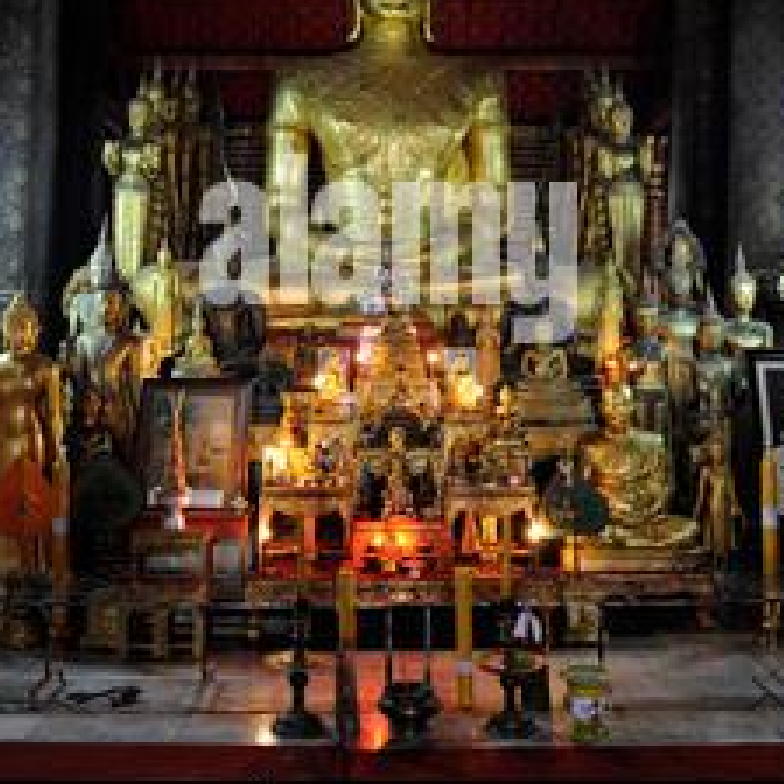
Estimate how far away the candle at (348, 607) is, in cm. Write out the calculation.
Endpoints: (346, 562), (346, 650)
True size ≈ 34.8 cm
Apparent size = 650 − 562 = 88 px
Focal length ≈ 1000 px
Distance = focal length × true size / apparent size = 1000 × 34.8 / 88 = 395.5 cm
